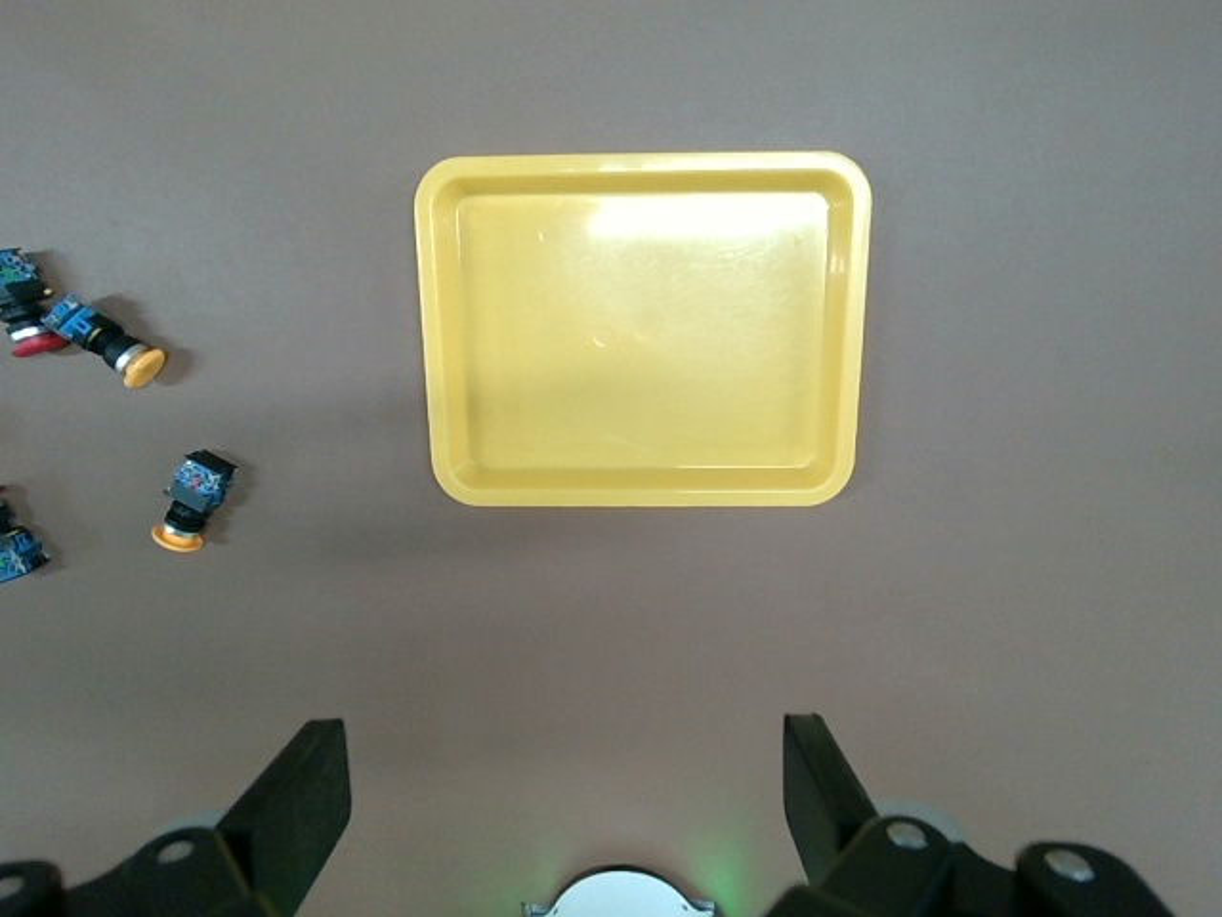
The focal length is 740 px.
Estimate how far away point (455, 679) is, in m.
0.668
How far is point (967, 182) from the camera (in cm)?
54.4
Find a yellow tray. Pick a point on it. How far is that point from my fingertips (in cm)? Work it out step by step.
Where the fingertips would meet: at (566, 730), depth ≈ 16.4 cm
Yellow tray: at (642, 319), depth ≈ 58.2 cm
Ahead = object depth − fingertip depth = 58.2 − 16.4 = 41.8 cm
Right of the fingertips ≈ 3.2 cm
Down from the fingertips ≈ -17.1 cm
Straight-line distance = √(ahead² + right² + down²) = √(41.8² + 3.2² + (-17.1)²) = 45.3 cm
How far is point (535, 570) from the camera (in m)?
0.638
